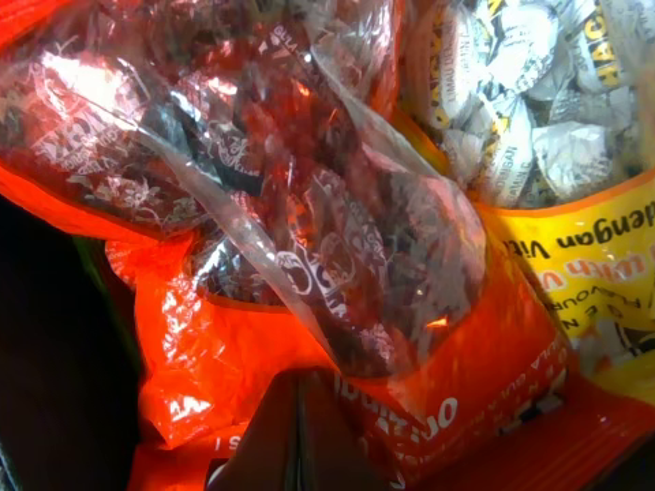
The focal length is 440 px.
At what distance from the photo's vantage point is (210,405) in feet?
0.29

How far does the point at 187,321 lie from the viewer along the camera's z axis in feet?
0.28

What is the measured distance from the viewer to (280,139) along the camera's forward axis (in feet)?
0.22

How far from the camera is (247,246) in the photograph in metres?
0.07

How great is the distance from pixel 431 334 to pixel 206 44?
0.06 m

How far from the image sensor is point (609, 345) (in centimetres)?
9.0

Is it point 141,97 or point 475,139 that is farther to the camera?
point 475,139

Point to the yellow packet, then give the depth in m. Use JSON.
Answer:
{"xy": [542, 137], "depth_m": 0.082}

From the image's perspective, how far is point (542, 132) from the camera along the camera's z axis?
0.08 meters

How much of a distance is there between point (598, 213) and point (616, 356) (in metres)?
0.03

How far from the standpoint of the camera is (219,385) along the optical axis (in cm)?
8.8

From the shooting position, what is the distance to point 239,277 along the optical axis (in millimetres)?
84

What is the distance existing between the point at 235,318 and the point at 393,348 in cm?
3.1

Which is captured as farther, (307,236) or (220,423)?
(220,423)

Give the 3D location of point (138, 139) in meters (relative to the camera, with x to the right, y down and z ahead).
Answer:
(-0.029, -0.016, 0.065)

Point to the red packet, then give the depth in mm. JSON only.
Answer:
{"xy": [268, 205], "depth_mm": 68}

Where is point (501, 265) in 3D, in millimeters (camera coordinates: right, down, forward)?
(30, 3, 79)

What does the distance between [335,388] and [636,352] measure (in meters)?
0.06
